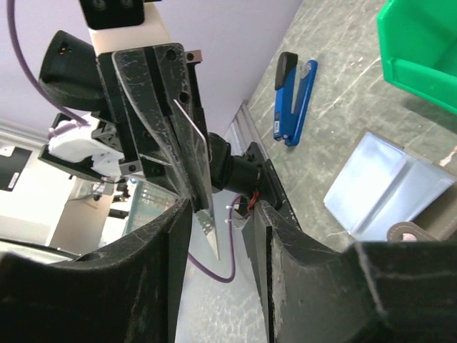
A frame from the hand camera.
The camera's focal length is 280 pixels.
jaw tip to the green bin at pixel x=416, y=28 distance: 239mm
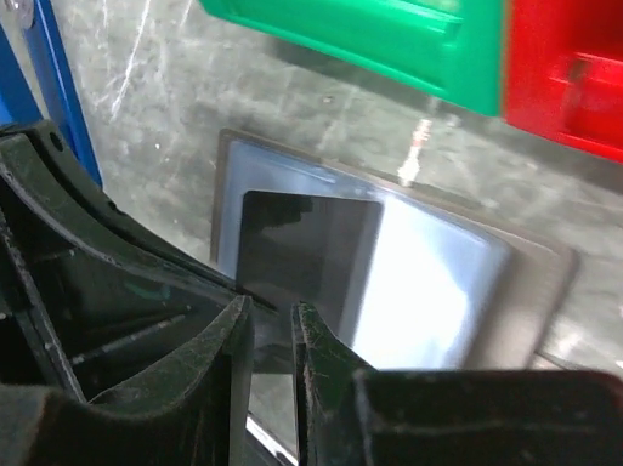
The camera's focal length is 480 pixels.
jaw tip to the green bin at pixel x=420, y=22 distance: 87mm
